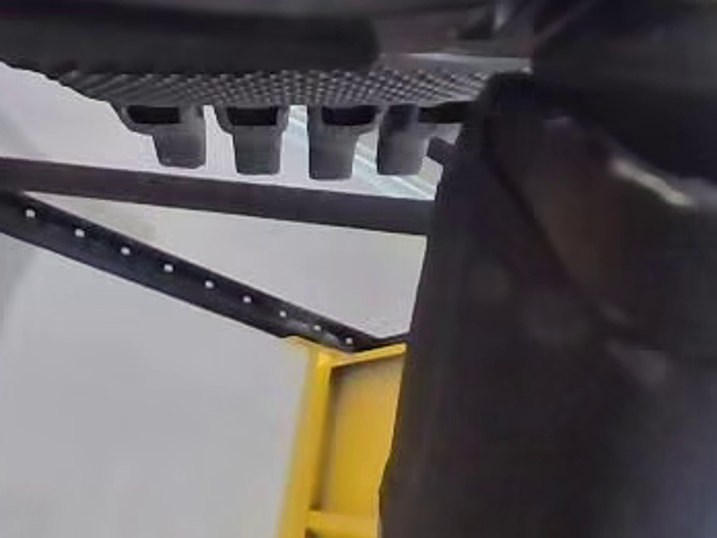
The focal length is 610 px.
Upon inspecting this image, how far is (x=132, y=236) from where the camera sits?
2.273ft

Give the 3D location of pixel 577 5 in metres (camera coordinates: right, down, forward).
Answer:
(0.019, -0.023, 0.054)

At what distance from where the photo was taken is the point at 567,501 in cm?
6.4

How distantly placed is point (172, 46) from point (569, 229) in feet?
0.133

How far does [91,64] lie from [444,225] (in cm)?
4.1

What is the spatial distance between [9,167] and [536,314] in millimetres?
593

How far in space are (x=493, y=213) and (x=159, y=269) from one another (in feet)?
2.184

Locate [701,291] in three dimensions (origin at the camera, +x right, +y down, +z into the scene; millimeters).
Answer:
(27, 2, 53)

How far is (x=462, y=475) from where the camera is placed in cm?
7.1

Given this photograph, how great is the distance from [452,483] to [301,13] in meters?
0.052

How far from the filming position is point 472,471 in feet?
0.230

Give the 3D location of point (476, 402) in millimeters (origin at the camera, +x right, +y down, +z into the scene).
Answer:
(13, 14, 69)

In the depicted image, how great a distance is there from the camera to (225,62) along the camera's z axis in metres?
0.059

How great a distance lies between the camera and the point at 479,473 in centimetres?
7.0

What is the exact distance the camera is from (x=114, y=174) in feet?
1.691

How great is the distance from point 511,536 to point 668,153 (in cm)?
4.1

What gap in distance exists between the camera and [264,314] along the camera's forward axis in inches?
28.96

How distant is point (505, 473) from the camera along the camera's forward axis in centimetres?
6.8
